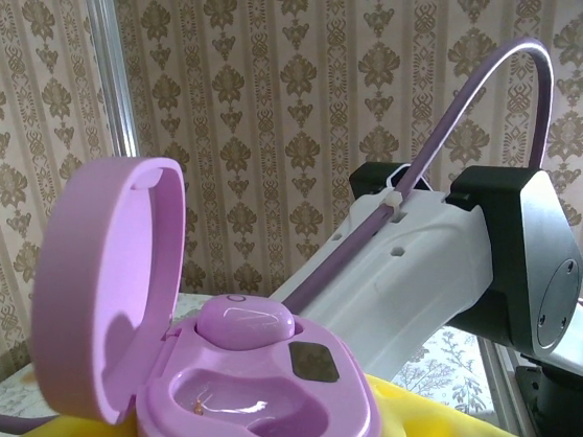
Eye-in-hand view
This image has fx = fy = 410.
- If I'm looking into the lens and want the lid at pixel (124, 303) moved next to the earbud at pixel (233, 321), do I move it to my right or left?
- Left.
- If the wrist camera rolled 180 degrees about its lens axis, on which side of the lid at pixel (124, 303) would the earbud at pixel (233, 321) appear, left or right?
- Left.
